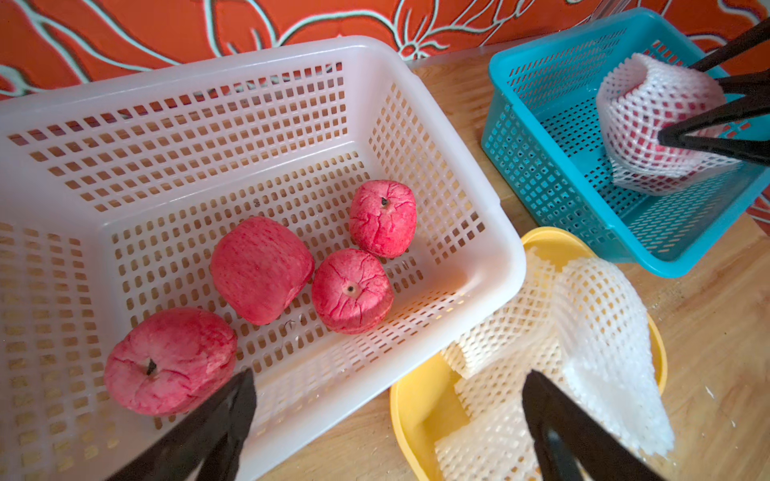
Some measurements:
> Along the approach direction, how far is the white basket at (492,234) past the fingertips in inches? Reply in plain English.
The forward distance from the fingertips along the approach axis to the white basket at (492,234) is 5.2in.
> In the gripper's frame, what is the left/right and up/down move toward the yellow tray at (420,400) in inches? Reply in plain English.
Lining the jaws up with the yellow tray at (420,400) requires a translation of 1.1in to the right and 6.0in down.
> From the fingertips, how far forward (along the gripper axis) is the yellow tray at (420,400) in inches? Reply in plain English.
Along where the gripper points, the separation between its tips and the yellow tray at (420,400) is 3.7in.
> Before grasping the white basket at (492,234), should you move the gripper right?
yes
